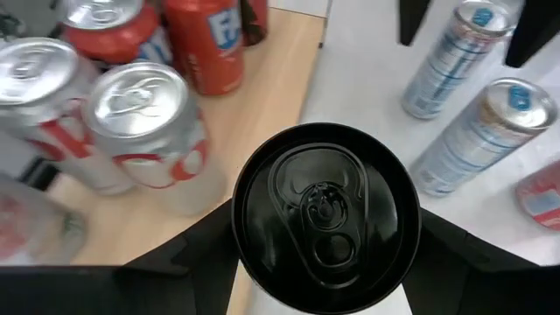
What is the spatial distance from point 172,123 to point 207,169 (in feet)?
0.19

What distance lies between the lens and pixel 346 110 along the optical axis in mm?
371

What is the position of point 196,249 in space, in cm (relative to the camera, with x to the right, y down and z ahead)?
(-2.0, 2.1, 6.6)

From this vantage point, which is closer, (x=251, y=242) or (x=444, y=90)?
(x=251, y=242)

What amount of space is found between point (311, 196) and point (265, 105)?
23.6 cm

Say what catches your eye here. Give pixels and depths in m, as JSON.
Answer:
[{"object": "silver can", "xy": [144, 131], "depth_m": 0.149}]

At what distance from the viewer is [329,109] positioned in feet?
1.21

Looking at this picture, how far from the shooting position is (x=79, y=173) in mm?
206

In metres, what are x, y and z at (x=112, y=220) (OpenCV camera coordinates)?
(-0.147, 0.051, 0.243)

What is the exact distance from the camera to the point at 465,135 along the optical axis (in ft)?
0.78

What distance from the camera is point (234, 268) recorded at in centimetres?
8.8

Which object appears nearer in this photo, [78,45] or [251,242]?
[251,242]

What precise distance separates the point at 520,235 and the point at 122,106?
1.271 feet

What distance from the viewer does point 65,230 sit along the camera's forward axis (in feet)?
0.68

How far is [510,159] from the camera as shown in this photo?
0.34m

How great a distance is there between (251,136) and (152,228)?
0.12 meters

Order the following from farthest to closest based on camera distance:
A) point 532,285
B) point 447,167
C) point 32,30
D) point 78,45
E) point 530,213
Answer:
point 32,30, point 530,213, point 447,167, point 78,45, point 532,285

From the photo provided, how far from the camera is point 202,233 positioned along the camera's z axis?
0.245 ft
